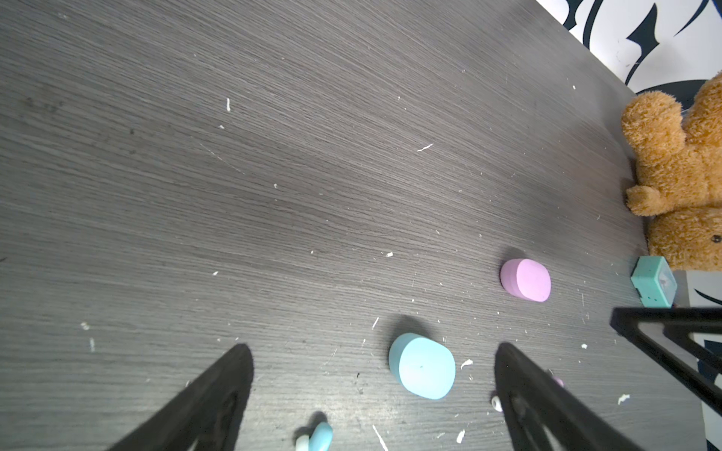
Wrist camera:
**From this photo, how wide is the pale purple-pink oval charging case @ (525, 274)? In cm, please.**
The pale purple-pink oval charging case @ (525, 274): about 4.2cm.

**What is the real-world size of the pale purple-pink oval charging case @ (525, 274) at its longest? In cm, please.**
About 5.9cm, I think.

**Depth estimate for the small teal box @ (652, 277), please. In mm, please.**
Roughly 398mm.

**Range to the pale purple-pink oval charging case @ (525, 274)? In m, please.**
Somewhere near 0.273m.

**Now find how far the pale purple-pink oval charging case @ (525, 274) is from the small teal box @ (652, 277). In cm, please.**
roughly 30.8cm

